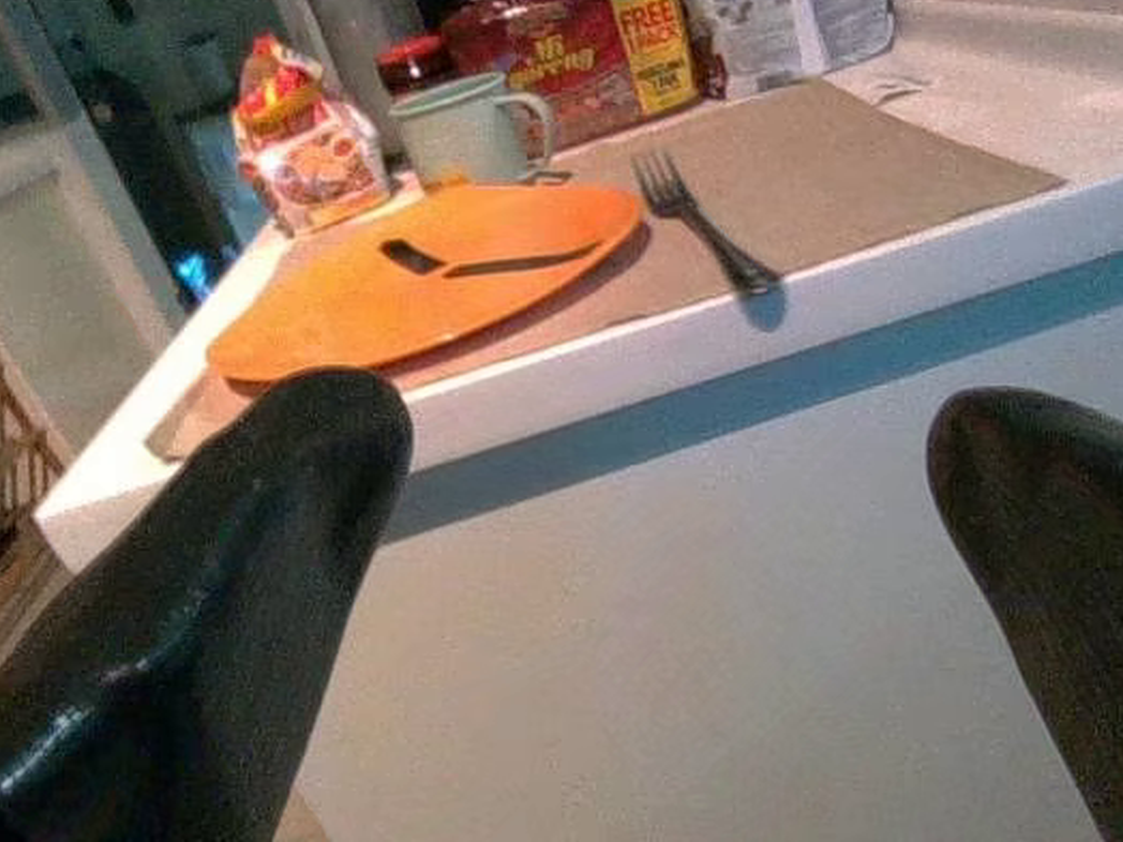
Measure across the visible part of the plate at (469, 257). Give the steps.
Physical span ≈ 23.6 cm
Endpoints: (208, 359), (629, 195)
Span in pixels = √((629 − 208)² + (359 − 195)²) = 452 px
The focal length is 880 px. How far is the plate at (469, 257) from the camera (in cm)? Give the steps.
Depth = focal length × physical span ÷ span in pixels = 880 × 23.6 ÷ 452 = 45.9 cm
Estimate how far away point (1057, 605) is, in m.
0.080
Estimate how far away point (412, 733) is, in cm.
45.8
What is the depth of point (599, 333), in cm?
36.7
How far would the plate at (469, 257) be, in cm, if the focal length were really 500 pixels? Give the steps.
Depth = focal length × physical span ÷ span in pixels = 500 × 23.6 ÷ 452 = 26.1 cm
